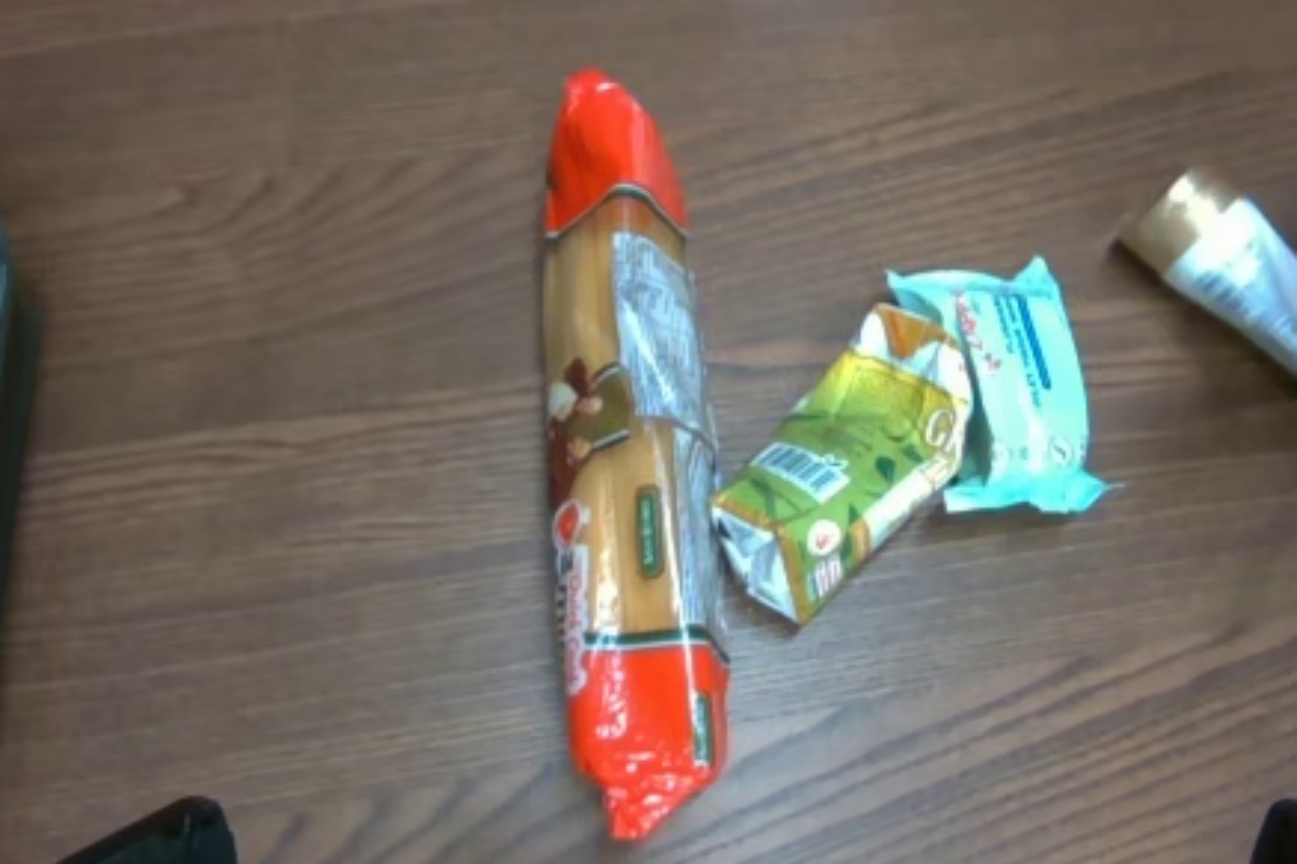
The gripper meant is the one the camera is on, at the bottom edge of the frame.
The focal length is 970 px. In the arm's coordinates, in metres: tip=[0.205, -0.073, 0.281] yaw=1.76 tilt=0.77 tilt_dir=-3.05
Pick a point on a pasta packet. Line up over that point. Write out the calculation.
Pasta packet: pixel (624, 381)
Spot straight below the gripper: (644, 832)
Gap right in the picture ≈ -0.013 m
Gap up in the picture ≈ 0.160 m
Picture right, in the arm's axes = (cos(yaw), sin(yaw)) = (cos(1.76), sin(1.76)) = (-0.188, 0.982)
Picture up, in the arm's axes = (-sin(yaw), cos(yaw)) = (-0.982, -0.188)
Move = gap right · picture right + gap up · picture up = -0.013 · (-0.188, 0.982) + 0.160 · (-0.982, -0.188) = (-0.155, -0.043) m
Target = tip + move = (0.205, -0.073) + (-0.155, -0.043) = (0.050, -0.116) m
Distance to move = √((-0.155)² + (-0.043)²) = 0.161 m
Lined up before moving (within 0.02 m)? 0.161 ≥ 0.02, so no
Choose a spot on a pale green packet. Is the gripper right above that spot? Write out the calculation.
Pale green packet: pixel (1028, 437)
Spot straight below the gripper: (644, 832)
Gap right in the picture ≈ 0.150 m
Gap up in the picture ≈ 0.154 m
Picture right, in the arm's axes = (cos(yaw), sin(yaw)) = (cos(1.76), sin(1.76)) = (-0.188, 0.982)
Picture up, in the arm's axes = (-sin(yaw), cos(yaw)) = (-0.982, -0.188)
Move = gap right · picture right + gap up · picture up = 0.150 · (-0.188, 0.982) + 0.154 · (-0.982, -0.188) = (-0.179, 0.118) m
Target = tip + move = (0.205, -0.073) + (-0.179, 0.118) = (0.026, 0.045) m
Distance to move = √((-0.179)² + 0.118²) = 0.214 m
Lined up (within 0.02 m)? 0.214 ≥ 0.02, so no
